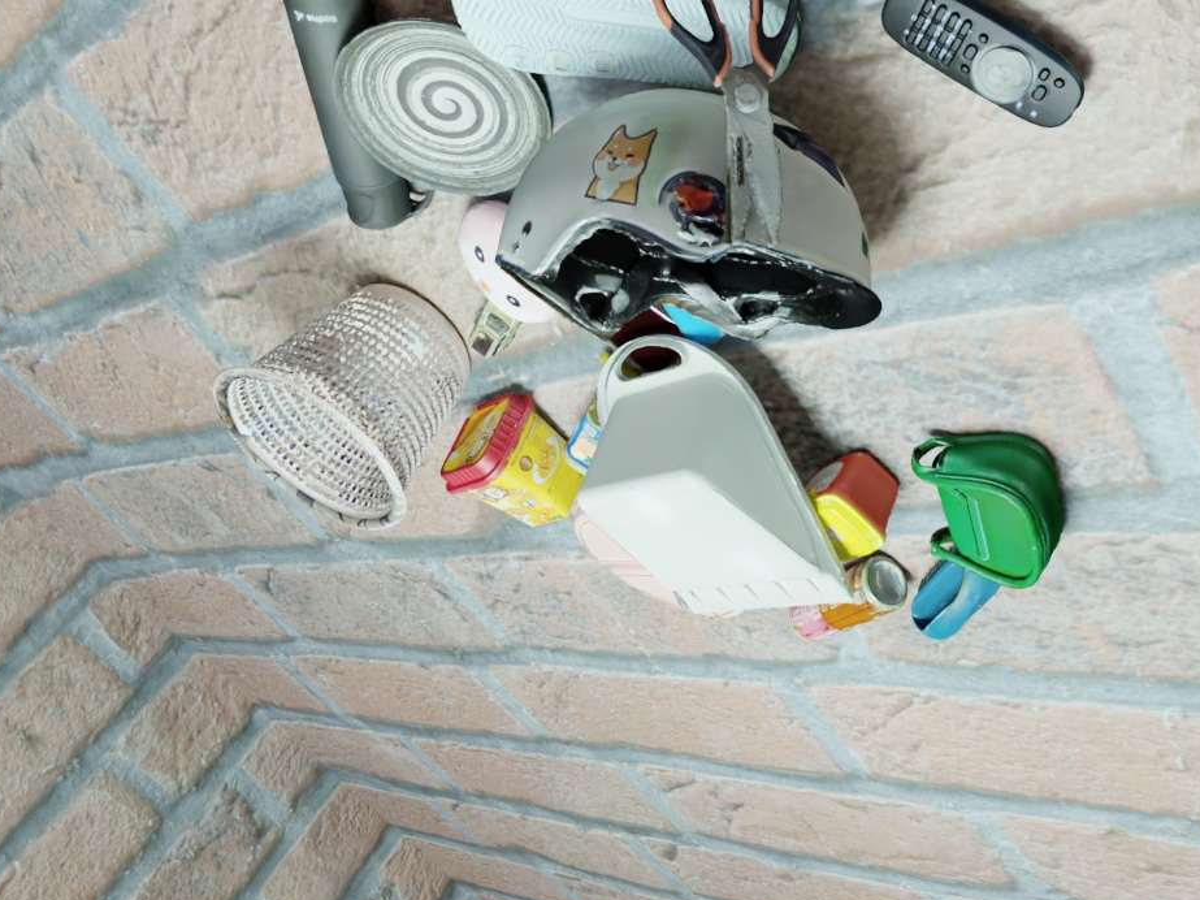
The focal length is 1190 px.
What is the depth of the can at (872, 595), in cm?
123.4
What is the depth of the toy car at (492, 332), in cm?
118.7
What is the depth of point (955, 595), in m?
1.100
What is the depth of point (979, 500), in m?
0.987
